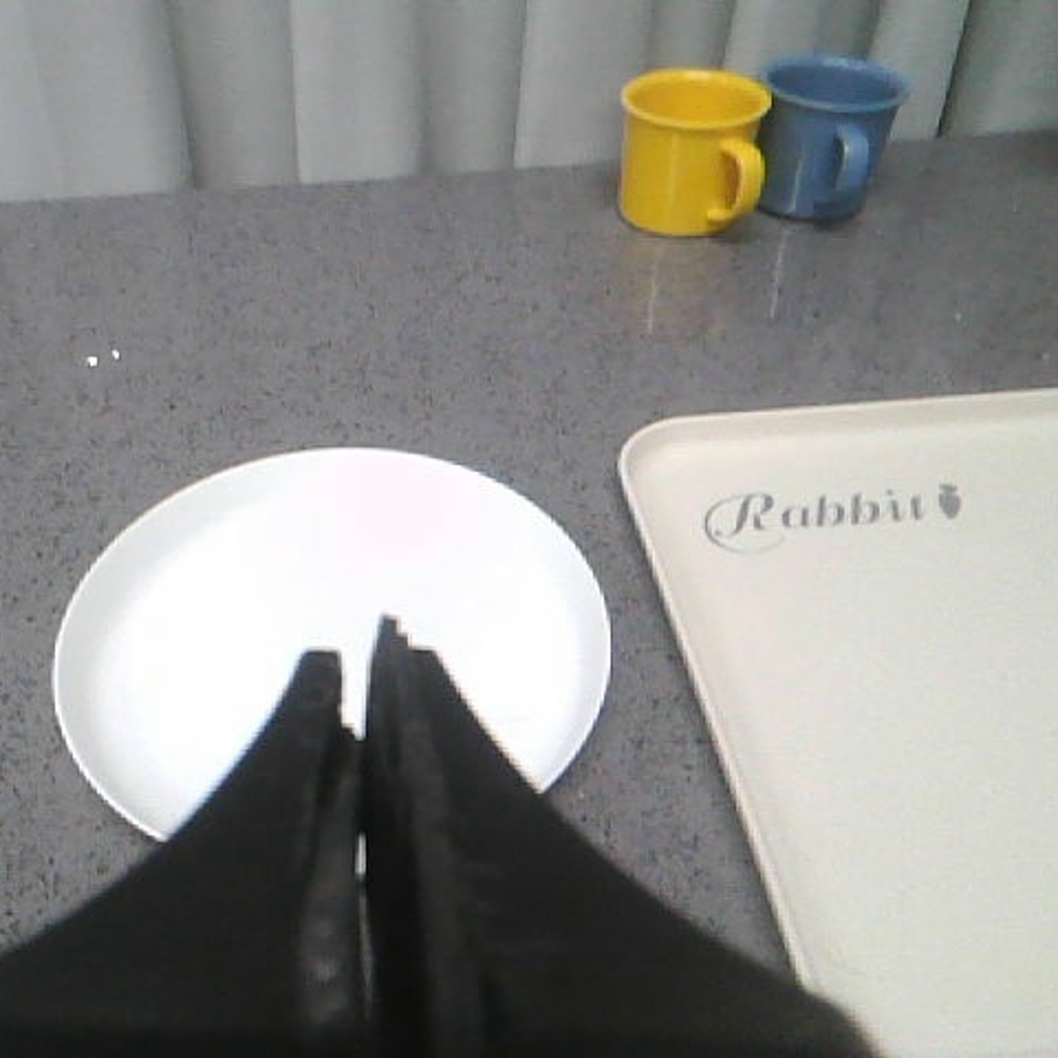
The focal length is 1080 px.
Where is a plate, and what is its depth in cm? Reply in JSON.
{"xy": [276, 560], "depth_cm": 41.9}
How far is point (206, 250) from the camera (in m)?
0.61
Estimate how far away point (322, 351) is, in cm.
53.0
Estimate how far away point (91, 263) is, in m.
0.61
